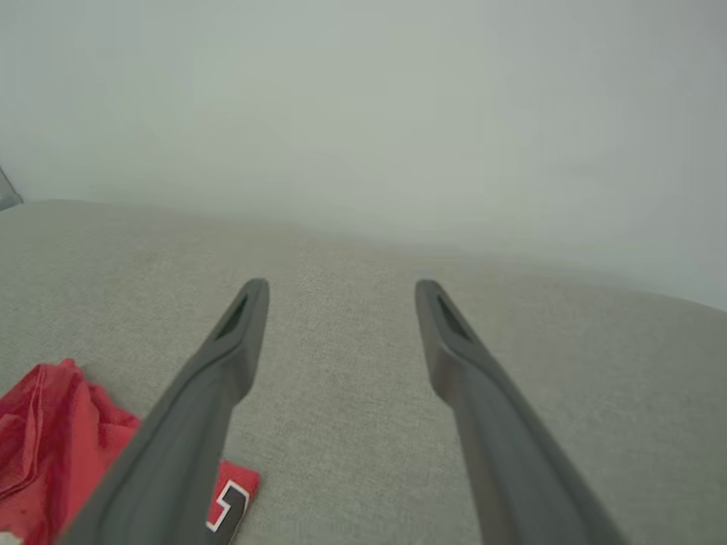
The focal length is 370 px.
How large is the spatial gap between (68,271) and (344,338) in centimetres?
36.9

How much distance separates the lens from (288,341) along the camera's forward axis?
1.126 ft

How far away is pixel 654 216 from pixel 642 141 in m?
0.105

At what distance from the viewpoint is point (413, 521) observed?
23.9 cm

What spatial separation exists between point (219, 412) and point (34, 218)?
2.340 ft

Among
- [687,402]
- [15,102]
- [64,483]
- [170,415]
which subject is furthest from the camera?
[15,102]

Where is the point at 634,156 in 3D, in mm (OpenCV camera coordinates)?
(318, -137, 447)

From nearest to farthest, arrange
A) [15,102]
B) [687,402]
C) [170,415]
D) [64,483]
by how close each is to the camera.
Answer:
[170,415]
[64,483]
[687,402]
[15,102]

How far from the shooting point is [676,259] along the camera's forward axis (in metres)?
0.511

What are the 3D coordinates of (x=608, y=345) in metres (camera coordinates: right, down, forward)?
(0.222, 0.066, 0.347)

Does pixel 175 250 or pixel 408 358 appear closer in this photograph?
pixel 408 358

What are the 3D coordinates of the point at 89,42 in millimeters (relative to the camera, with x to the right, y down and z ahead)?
(-446, -377, 549)

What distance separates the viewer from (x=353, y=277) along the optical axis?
41.9cm

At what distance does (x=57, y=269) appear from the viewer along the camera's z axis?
1.427 feet

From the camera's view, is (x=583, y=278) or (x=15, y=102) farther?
(x=15, y=102)

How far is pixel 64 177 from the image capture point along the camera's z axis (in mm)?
793

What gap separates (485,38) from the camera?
414 millimetres

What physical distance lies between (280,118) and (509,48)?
31.5 centimetres

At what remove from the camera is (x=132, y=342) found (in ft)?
1.128

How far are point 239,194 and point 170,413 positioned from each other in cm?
64.5

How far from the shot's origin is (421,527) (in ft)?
0.780

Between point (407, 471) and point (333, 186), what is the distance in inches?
17.23
